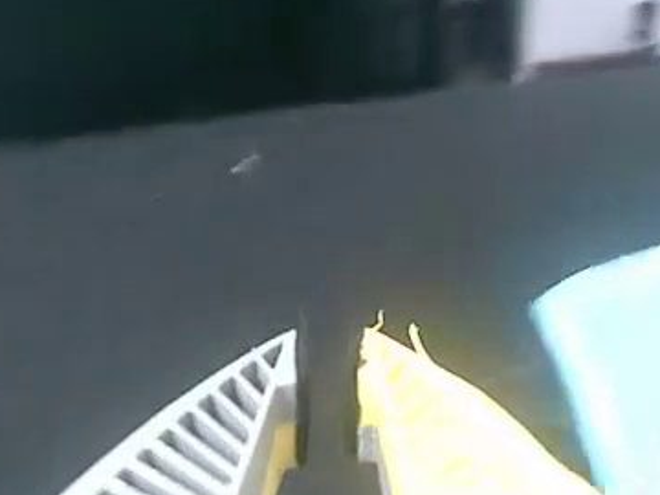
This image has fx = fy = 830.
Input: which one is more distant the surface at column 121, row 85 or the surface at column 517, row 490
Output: The surface at column 121, row 85
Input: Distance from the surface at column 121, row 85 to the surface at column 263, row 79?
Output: 0.094 m
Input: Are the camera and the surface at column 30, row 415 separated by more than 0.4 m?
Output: No
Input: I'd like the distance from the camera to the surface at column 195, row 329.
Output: 0.341 m
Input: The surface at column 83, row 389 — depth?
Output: 0.322 m
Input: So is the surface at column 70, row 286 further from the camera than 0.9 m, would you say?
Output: No
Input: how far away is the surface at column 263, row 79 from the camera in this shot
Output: 0.579 m
